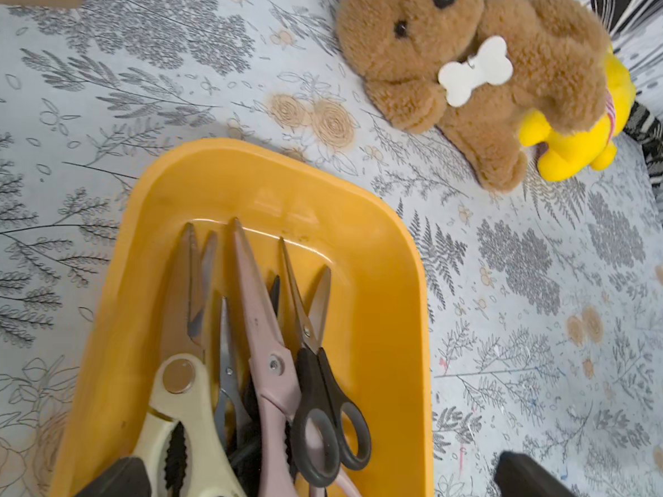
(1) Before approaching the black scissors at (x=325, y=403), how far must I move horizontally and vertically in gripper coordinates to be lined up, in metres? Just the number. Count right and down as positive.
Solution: 0.006, 0.073
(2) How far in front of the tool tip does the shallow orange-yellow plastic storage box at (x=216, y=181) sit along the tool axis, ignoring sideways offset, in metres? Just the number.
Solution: 0.138
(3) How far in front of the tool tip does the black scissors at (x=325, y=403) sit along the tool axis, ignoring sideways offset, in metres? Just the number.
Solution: 0.090
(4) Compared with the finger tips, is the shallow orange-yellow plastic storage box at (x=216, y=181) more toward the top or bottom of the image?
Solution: top
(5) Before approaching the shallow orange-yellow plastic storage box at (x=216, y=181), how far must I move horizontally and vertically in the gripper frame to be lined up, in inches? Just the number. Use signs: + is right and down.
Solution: -2.1, -1.2
